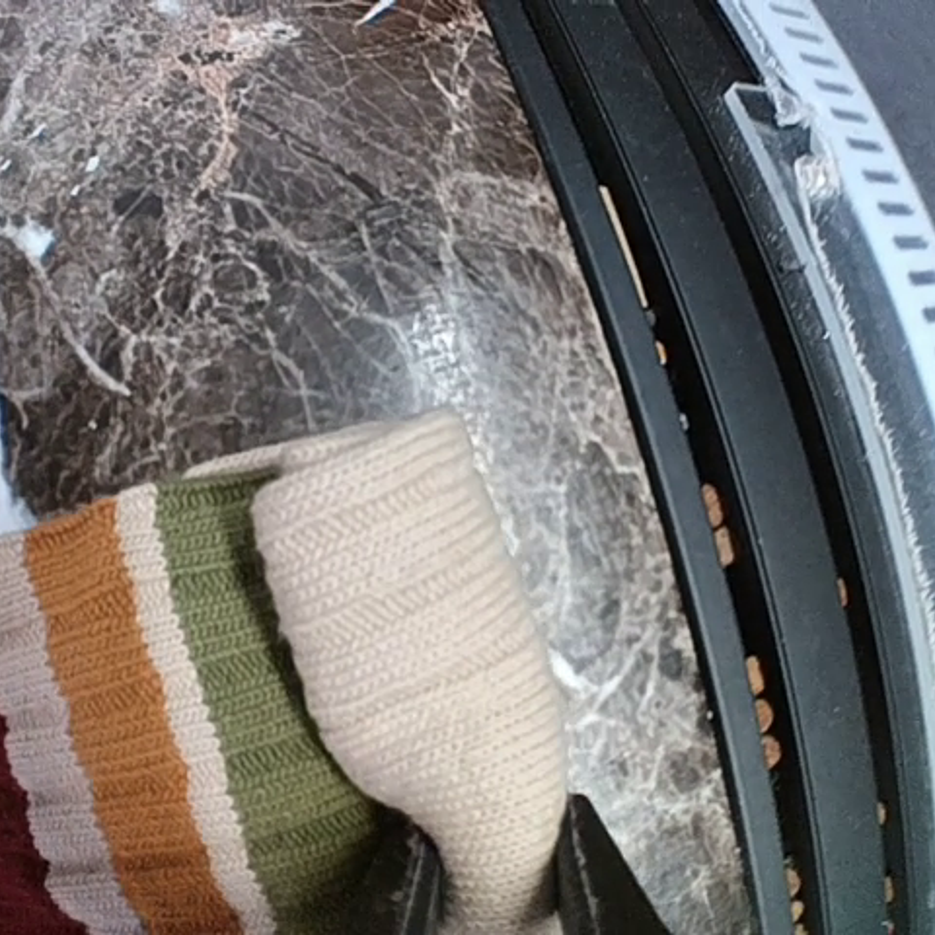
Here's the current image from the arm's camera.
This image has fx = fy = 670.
Prompt: For a straight-on approach to the cream sock fabric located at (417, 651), what lateral and vertical repositioning does the gripper need first (cm)? Format: JSON Use signs: + is right and down.
Response: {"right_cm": -1.0, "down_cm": -3.3}

Prompt: Please report the distance between the lens and the black edge rail located at (651, 408). Use cm. Format: JSON
Response: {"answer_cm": 12.4}

Prompt: Lateral offset, tool tip to the black edge rail located at (651, 408) (cm)? Format: JSON Use signs: + is right.
Response: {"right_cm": 3.0}

Prompt: what depth is the cream sock fabric at
Use cm. Format: JSON
Response: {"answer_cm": 7.7}

Prompt: Looking at the wrist feed, should the fingers be moved up or down to point at the black edge rail located at (651, 408)? Format: JSON
Response: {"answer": "up"}

